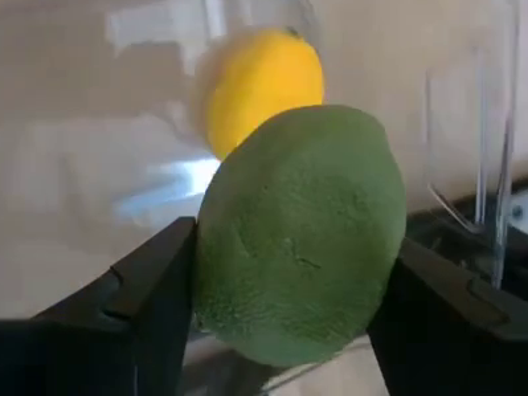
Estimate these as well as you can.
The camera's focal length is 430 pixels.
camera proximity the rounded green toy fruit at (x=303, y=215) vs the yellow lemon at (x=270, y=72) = rounded green toy fruit
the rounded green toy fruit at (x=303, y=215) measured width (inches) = 1.6
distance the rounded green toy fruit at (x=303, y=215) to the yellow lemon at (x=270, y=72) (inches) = 4.6
